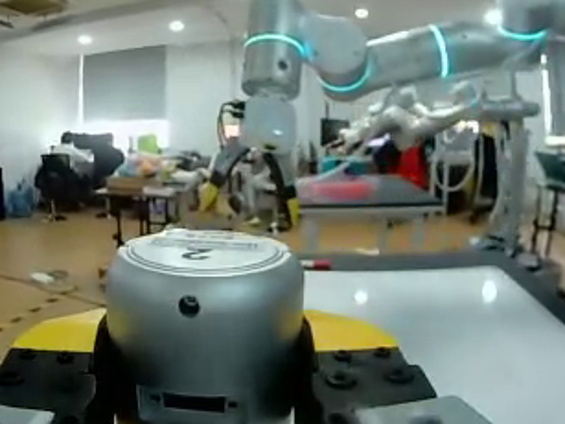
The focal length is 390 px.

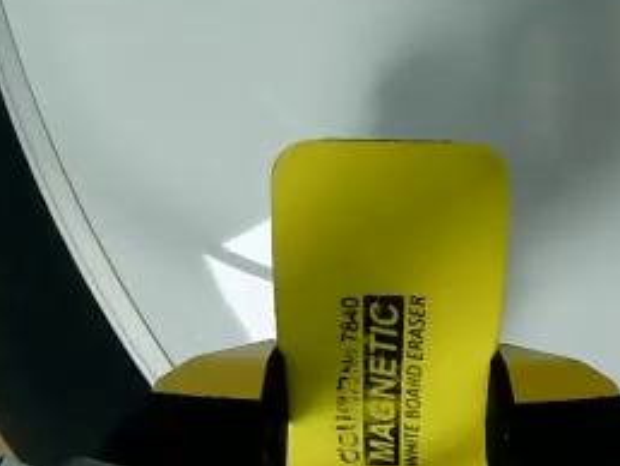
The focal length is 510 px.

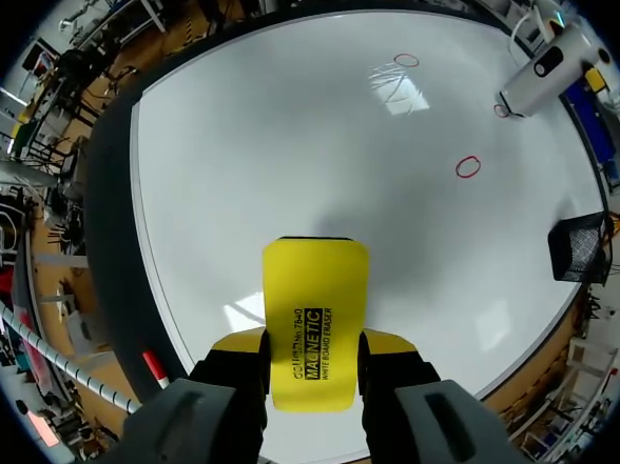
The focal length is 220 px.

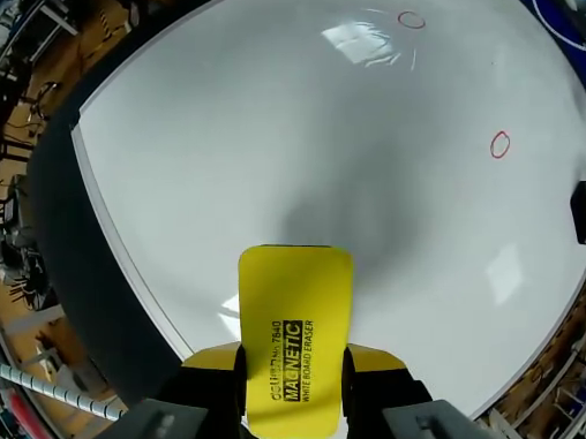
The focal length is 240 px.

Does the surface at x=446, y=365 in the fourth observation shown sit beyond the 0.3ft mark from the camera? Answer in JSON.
{"estimate": true}

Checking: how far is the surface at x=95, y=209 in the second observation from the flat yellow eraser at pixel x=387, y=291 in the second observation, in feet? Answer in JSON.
{"estimate_ft": 0.5}

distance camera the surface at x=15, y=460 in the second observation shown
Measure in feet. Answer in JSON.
{"estimate_ft": 0.9}

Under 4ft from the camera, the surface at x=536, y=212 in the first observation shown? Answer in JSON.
{"estimate": false}

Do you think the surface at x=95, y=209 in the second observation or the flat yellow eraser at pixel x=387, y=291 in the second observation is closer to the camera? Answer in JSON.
{"estimate": "flat yellow eraser at pixel x=387, y=291 in the second observation"}

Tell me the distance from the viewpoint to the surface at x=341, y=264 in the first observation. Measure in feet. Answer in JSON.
{"estimate_ft": 2.8}

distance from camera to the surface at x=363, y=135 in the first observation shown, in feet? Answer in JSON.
{"estimate_ft": 6.3}

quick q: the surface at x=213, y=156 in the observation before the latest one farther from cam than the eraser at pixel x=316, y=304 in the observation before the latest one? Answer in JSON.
{"estimate": true}

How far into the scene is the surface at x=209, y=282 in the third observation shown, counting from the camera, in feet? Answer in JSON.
{"estimate_ft": 0.6}

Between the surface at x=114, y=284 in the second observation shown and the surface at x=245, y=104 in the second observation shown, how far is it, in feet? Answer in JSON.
{"estimate_ft": 0.3}

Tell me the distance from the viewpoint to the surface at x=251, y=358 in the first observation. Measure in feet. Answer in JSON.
{"estimate_ft": 0.3}

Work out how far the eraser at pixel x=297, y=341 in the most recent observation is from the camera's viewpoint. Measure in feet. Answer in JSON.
{"estimate_ft": 0.3}

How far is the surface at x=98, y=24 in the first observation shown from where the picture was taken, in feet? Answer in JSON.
{"estimate_ft": 12.9}

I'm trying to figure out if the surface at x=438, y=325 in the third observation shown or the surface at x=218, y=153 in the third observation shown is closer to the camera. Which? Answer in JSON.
{"estimate": "surface at x=438, y=325 in the third observation shown"}

